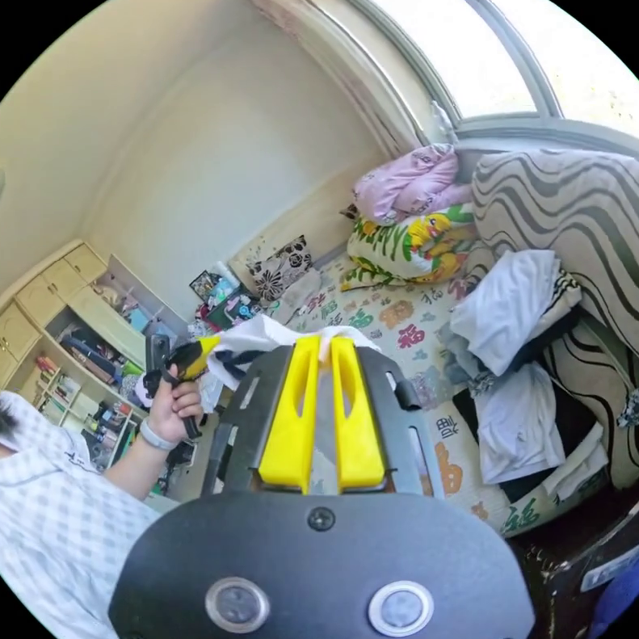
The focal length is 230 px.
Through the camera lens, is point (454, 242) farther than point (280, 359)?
Yes

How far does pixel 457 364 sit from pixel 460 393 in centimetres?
8.5

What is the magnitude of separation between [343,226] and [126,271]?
2337mm

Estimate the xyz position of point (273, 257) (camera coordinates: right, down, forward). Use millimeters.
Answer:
(-374, -509, 1803)

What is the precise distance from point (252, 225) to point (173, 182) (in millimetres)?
834

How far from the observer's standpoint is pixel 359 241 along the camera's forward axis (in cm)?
118.9

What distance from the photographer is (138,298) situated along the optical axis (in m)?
2.190

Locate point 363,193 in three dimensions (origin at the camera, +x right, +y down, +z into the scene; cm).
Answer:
(19.9, -59.7, 97.8)

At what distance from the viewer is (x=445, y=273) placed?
0.849 metres

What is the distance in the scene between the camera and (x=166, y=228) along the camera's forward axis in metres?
1.764

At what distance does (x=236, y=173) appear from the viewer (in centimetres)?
156.5

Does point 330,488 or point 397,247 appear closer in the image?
point 330,488

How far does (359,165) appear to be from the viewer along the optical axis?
4.912ft

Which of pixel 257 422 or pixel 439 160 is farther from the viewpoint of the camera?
pixel 439 160

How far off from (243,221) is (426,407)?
1894 millimetres

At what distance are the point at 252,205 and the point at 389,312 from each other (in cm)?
145.6

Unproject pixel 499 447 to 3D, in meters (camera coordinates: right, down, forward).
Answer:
(0.393, 0.265, 0.344)

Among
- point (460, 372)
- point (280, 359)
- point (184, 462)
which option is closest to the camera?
point (280, 359)

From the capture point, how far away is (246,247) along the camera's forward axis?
1.909 metres

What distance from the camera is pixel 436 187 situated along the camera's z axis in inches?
27.95

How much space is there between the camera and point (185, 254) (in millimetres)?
1933

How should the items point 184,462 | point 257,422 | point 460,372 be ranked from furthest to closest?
point 184,462
point 460,372
point 257,422

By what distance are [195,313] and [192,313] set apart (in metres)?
0.377
